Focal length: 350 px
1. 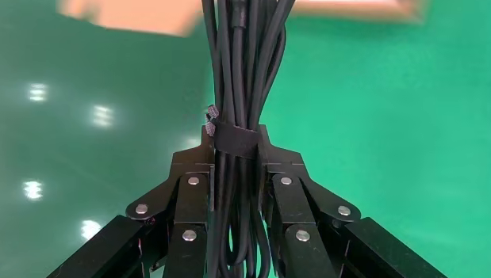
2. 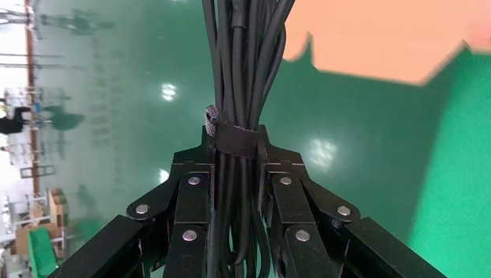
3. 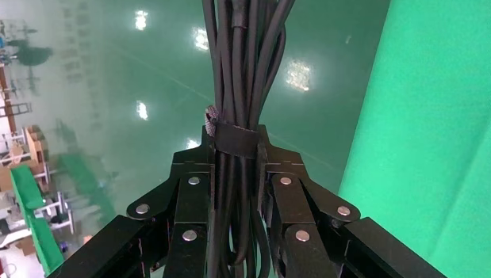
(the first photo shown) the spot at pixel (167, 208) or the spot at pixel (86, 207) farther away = spot at pixel (86, 207)
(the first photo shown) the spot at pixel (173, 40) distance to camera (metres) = 0.386
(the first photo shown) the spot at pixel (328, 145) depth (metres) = 0.325
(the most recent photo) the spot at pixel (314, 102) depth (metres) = 0.442
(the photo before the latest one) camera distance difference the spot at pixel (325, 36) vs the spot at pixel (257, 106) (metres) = 0.339
